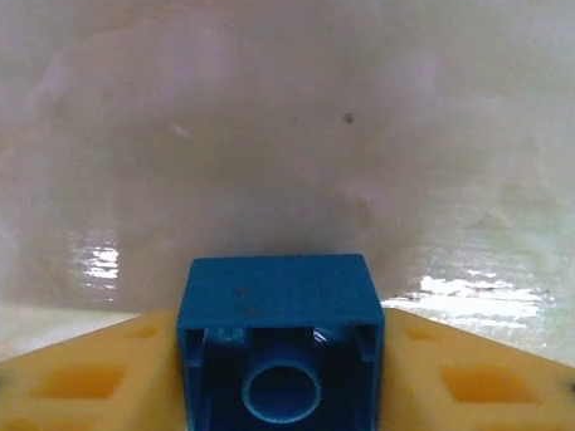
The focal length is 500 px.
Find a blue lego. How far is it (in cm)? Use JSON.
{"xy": [281, 332], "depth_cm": 8.0}
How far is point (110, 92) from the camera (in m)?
0.086
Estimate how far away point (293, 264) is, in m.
0.090
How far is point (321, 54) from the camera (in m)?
0.085
